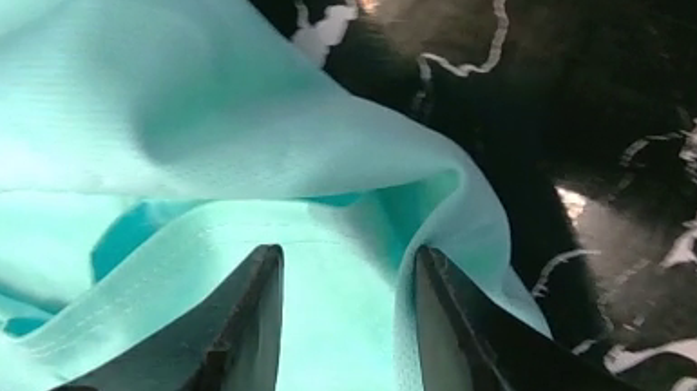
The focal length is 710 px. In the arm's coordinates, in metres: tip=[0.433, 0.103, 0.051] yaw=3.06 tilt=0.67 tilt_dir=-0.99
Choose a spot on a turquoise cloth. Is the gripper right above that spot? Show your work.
Turquoise cloth: at (40, 123)
Going straight down, the gripper lands at: (402, 205)
Error right in the image ≈ -0.069 m
Error up in the image ≈ 0.025 m
Image right, in the arm's axes = (cos(yaw), sin(yaw)) = (cos(3.06), sin(3.06)) = (-0.997, 0.082)
Image up, in the arm's axes = (-sin(yaw), cos(yaw)) = (-0.082, -0.997)
Move = error right · image right + error up · image up = -0.069 · (-0.997, 0.082) + 0.025 · (-0.082, -0.997) = (0.067, -0.031) m
Target = tip + move = (0.433, 0.103) + (0.067, -0.031) = (0.500, 0.072) m
Length of the move = √(0.067² + (-0.031)²) = 0.074 m
Lined up (within 0.02 m)? 0.074 ≥ 0.02, so no
